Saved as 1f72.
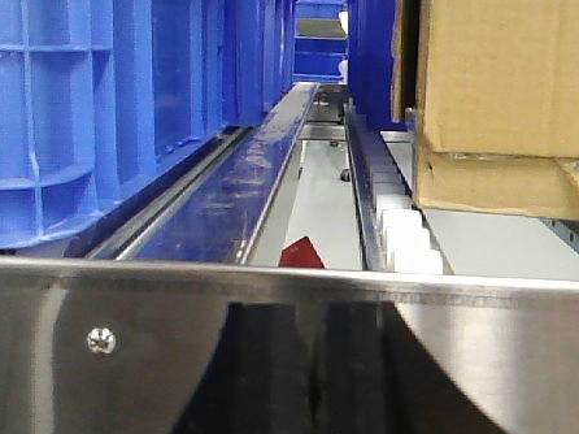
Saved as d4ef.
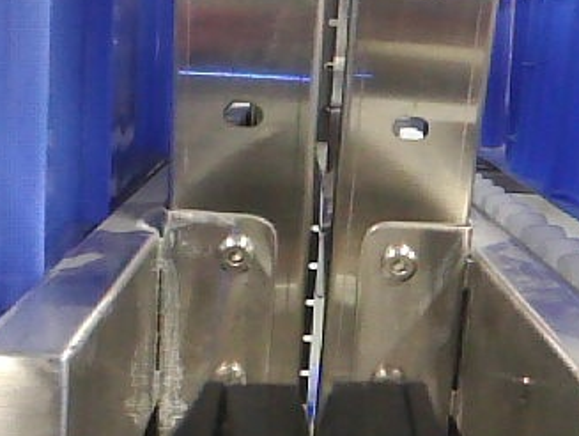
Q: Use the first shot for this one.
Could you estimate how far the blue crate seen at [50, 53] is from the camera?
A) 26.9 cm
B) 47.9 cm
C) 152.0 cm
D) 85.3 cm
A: A
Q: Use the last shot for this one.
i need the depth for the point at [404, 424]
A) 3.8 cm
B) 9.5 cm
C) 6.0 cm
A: B
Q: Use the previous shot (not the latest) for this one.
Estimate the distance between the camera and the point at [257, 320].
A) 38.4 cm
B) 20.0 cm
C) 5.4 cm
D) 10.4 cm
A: D
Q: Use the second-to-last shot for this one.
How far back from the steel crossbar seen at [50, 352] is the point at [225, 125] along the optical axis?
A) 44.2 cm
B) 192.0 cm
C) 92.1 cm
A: A
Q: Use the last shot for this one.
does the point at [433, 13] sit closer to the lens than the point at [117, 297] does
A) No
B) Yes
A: A
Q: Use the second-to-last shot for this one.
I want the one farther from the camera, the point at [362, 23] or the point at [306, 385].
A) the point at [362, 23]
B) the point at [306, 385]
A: A
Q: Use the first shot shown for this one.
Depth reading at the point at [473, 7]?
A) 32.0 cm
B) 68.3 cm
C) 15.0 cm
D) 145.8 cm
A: A
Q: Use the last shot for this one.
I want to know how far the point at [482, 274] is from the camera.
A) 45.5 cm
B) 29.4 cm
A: B
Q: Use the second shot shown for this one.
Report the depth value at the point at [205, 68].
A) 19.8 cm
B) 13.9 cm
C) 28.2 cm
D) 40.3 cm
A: C
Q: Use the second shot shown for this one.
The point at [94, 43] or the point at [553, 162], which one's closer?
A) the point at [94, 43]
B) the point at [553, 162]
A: A
